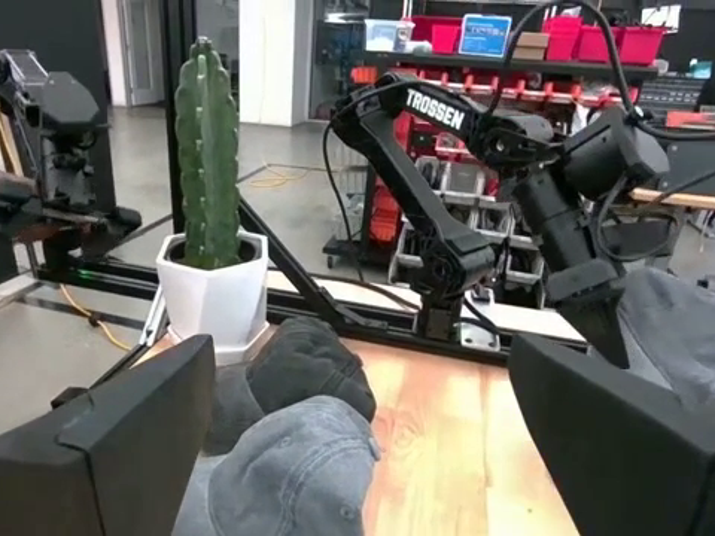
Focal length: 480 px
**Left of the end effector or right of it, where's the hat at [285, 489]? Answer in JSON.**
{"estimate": "left"}

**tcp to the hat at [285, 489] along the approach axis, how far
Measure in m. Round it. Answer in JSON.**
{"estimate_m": 0.14}

